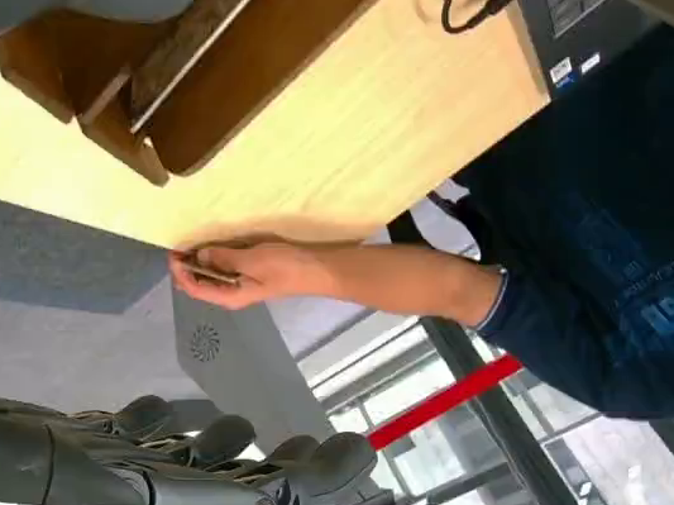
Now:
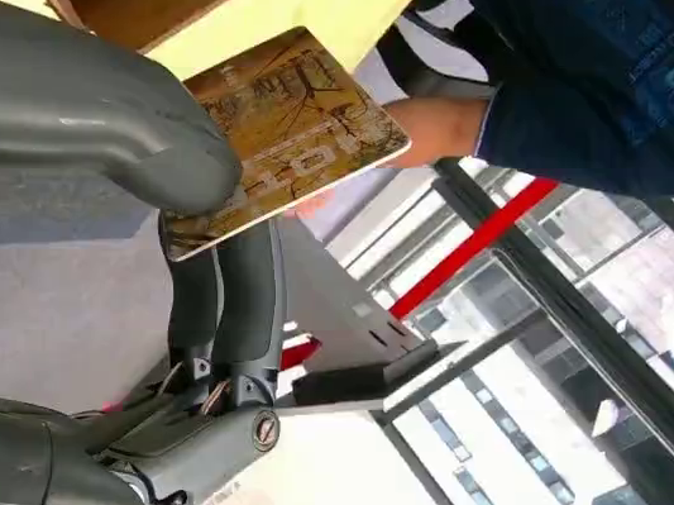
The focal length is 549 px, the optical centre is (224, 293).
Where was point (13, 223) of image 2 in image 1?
[6, 281]
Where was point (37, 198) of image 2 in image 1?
[36, 262]
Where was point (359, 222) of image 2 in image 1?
[345, 335]
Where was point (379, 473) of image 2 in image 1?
out of view
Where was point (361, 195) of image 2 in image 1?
[350, 310]
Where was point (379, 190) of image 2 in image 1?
[369, 309]
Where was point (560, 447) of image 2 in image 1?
out of view
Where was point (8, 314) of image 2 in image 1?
out of view
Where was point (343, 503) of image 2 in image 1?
out of view
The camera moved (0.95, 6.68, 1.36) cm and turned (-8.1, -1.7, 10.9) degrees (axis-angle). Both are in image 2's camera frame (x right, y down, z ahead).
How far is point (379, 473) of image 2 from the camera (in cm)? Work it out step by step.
In image 1: out of view, so can't triangulate
Depth ≈ 335.2 cm
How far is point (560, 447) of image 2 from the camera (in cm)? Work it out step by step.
In image 1: out of view, so can't triangulate
Depth ≈ 308.2 cm
